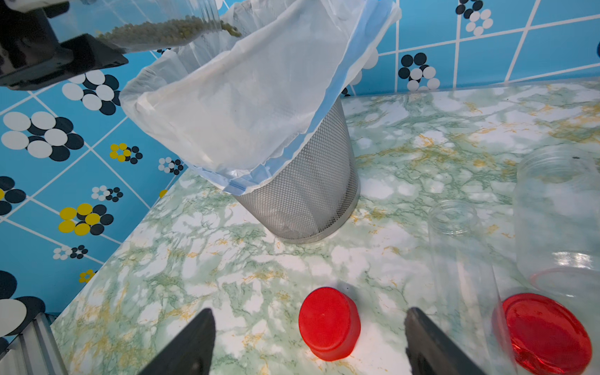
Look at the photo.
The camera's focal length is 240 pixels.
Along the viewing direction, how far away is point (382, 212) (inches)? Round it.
14
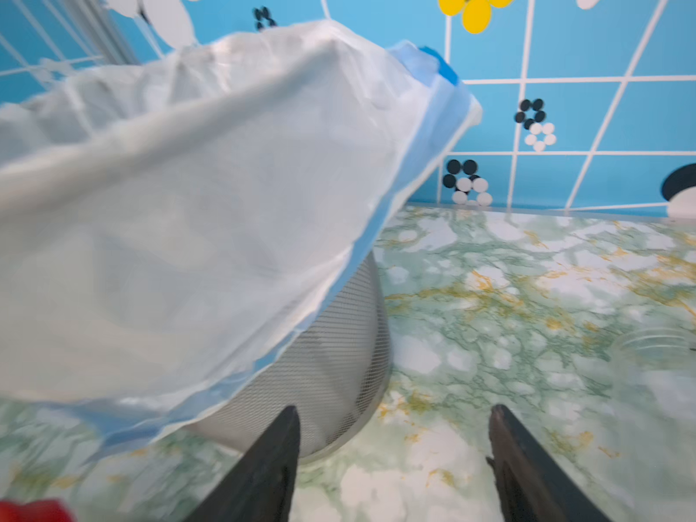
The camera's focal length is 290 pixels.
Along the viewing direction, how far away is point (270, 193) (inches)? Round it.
4
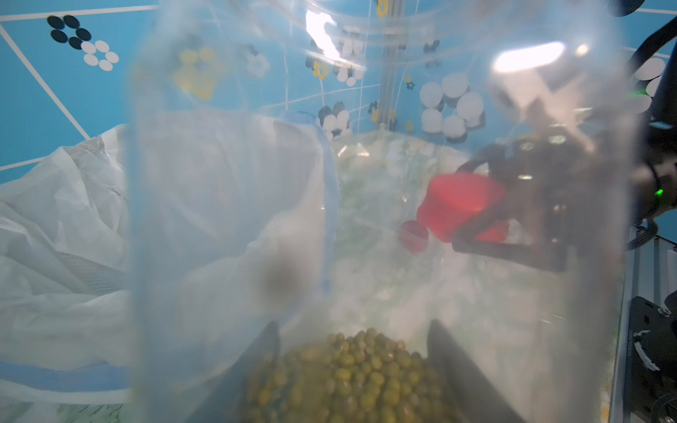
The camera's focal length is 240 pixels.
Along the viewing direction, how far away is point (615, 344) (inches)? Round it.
15
